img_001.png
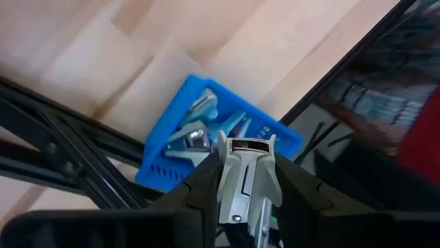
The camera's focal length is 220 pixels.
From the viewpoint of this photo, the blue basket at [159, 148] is 19.0 cm away.
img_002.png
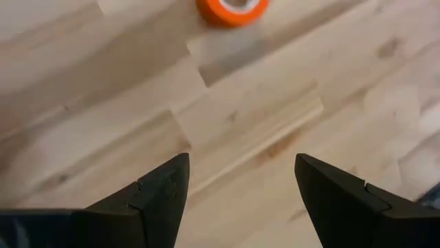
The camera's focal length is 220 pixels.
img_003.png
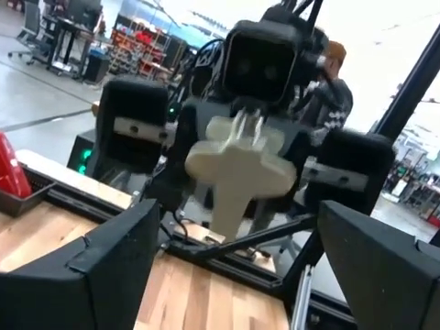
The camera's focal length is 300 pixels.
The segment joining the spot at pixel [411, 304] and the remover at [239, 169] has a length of 6.6 cm.
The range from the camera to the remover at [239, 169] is 11.4 cm.
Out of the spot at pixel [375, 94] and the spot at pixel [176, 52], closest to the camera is the spot at pixel [375, 94].
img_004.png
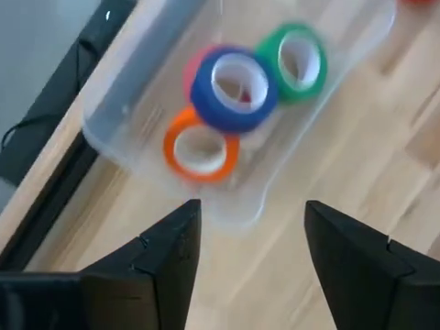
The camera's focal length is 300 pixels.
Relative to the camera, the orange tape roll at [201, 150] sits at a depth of 27.3 cm.
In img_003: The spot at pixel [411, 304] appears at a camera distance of 6.5 cm.
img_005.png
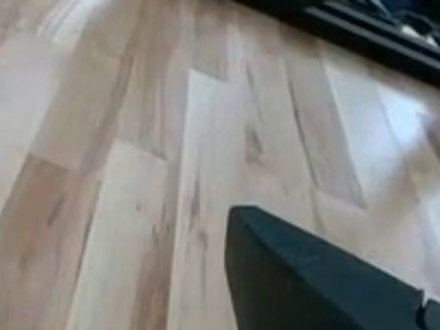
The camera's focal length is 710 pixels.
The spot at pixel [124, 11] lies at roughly 54.2 cm from the camera.
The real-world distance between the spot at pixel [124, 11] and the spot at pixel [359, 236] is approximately 23.9 cm.
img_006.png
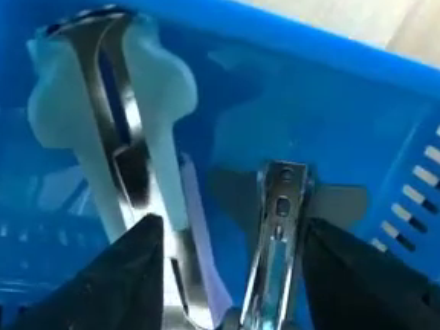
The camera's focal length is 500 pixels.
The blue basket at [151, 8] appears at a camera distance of 6.2 cm.
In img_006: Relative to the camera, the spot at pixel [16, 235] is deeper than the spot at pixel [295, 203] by 2.8 cm.
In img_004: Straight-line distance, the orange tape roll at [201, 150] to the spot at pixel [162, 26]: 10.8 cm.
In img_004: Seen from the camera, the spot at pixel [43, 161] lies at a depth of 26.4 cm.
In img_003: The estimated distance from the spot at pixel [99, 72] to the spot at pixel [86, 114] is 137.0 cm.
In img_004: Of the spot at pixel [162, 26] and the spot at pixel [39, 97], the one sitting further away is the spot at pixel [39, 97].
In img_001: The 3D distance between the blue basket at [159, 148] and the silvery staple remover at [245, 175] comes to 11.6 cm.
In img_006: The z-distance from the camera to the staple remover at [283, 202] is 10.8 cm.
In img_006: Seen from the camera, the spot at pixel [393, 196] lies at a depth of 16.2 cm.
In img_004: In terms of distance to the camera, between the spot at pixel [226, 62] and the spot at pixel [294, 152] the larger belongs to the spot at pixel [294, 152].
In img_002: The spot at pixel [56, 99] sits 17.3 cm from the camera.
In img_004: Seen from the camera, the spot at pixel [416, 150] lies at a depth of 28.2 cm.
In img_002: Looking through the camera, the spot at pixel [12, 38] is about 15.7 cm away.
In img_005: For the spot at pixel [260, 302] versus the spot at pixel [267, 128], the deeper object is the spot at pixel [267, 128].
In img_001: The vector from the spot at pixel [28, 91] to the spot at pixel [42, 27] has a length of 5.3 cm.
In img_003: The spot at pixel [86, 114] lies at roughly 440.9 cm from the camera.
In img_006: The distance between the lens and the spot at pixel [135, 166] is 10.3 cm.
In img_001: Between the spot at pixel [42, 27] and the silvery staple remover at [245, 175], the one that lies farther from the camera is the spot at pixel [42, 27].
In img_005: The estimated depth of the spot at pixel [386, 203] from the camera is 49.2 cm.
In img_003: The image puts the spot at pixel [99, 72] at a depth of 537.6 cm.
